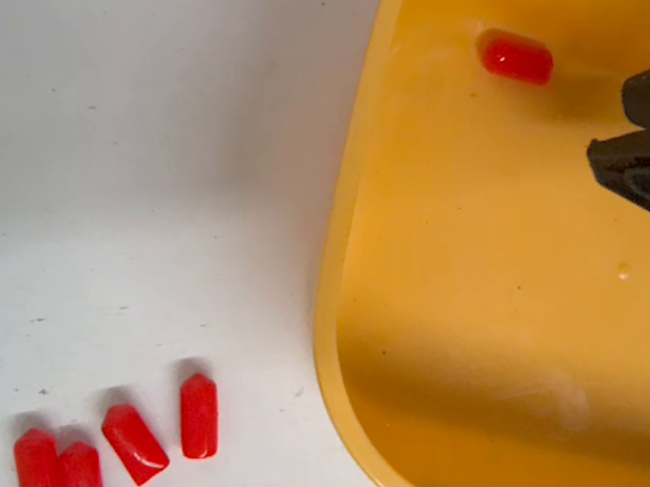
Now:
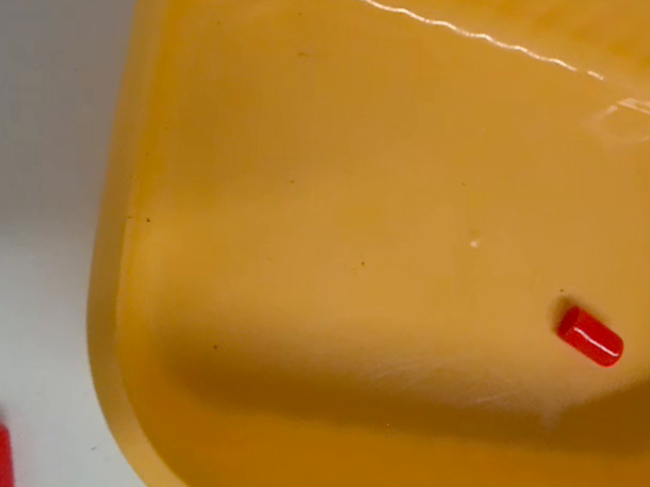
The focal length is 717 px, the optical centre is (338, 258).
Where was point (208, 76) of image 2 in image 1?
[398, 91]
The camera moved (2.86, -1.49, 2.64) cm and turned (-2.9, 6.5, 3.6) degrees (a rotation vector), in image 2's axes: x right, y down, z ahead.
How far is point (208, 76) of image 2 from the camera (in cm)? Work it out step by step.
Same point in image 1: (398, 91)
Lens distortion: small, but non-square pixels can throw off triangulation
Depth by eye ≈ 21.9 cm
